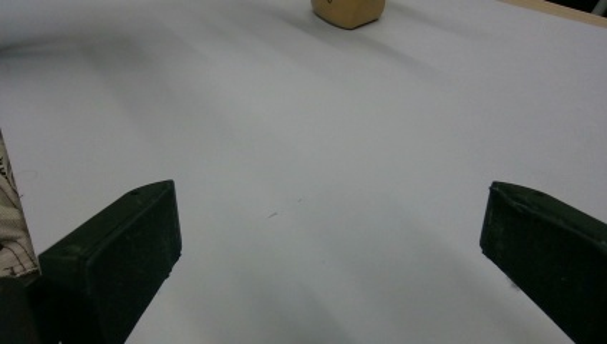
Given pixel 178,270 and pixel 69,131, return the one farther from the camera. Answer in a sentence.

Pixel 69,131 is more distant.

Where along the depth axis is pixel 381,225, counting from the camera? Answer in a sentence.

The depth is 7.1 inches.

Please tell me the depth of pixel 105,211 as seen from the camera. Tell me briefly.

Close to 2.8 inches.

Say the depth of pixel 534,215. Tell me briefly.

About 2.8 inches from the camera.

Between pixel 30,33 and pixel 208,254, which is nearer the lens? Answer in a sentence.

Pixel 208,254 is closer.

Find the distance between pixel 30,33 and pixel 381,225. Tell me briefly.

approx 17.5 inches

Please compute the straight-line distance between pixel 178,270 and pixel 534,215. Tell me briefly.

~6.4 inches

